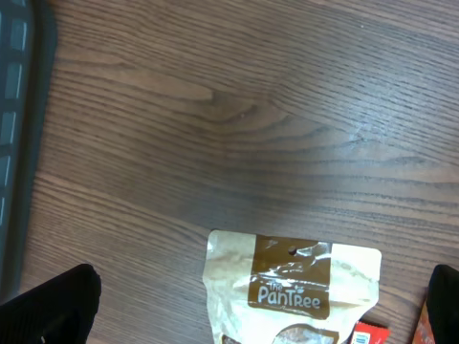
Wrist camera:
Input: In the gripper frame, how far must I translate up or down so I'm aligned with the Pantree pouch seen at x=292, y=287?
Output: Down by 0.137 metres
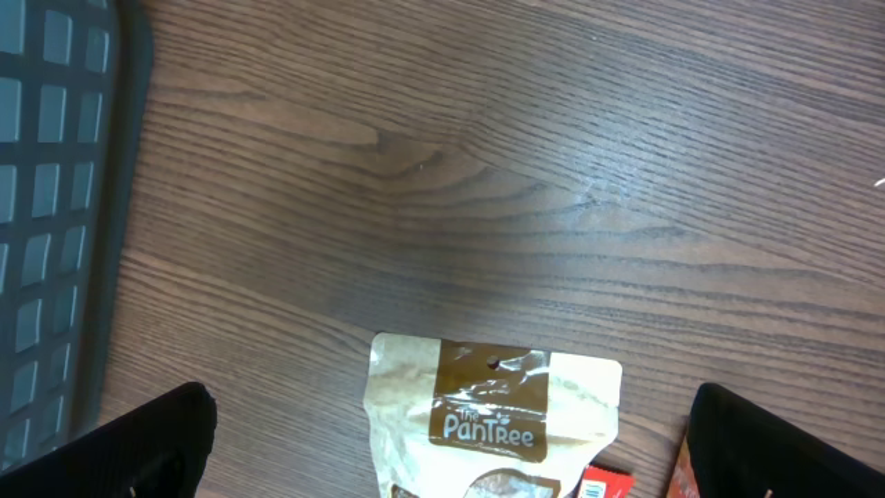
Input: In the gripper frame, how far must I translate up or down so I'm aligned with the Pantree pouch seen at x=492, y=415?
Output: Down by 0.137 metres
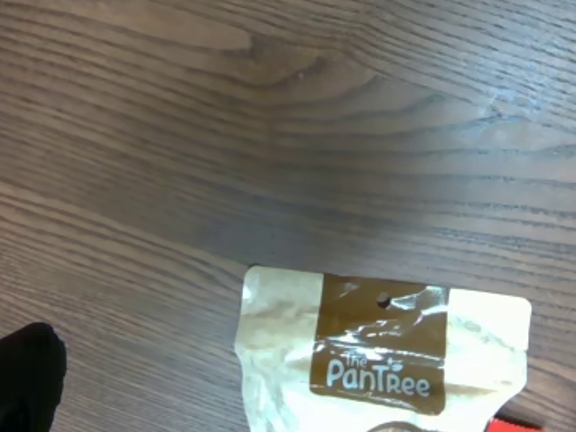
Input: In the gripper frame, how far must I translate up or down so I'm aligned with the Pantree pouch seen at x=383, y=361?
Output: Down by 0.137 metres
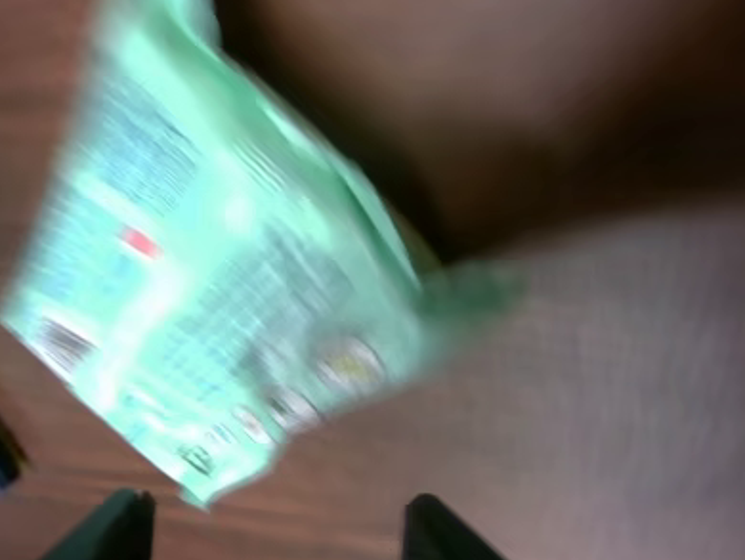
Input: In the gripper frame, how far must I translate up or down so I'm aligned with the teal packet?
Output: Up by 0.024 metres
